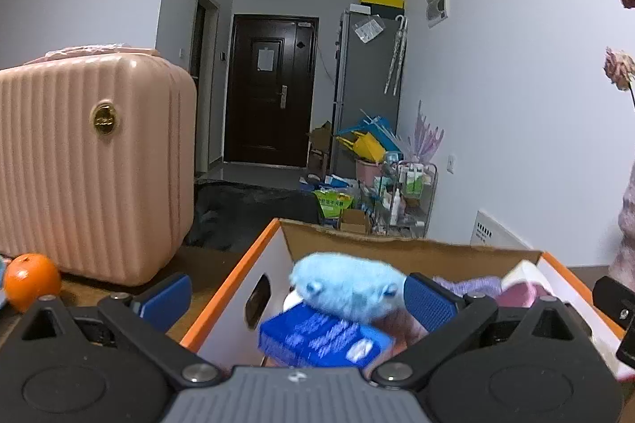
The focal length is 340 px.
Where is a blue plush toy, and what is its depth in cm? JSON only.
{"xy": [356, 289], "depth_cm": 20.1}
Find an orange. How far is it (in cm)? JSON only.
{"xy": [31, 277], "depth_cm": 22.3}
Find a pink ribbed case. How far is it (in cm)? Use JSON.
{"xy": [103, 203], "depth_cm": 26.9}
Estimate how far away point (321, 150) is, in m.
4.039
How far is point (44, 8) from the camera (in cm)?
203.6
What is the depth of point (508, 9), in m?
1.006
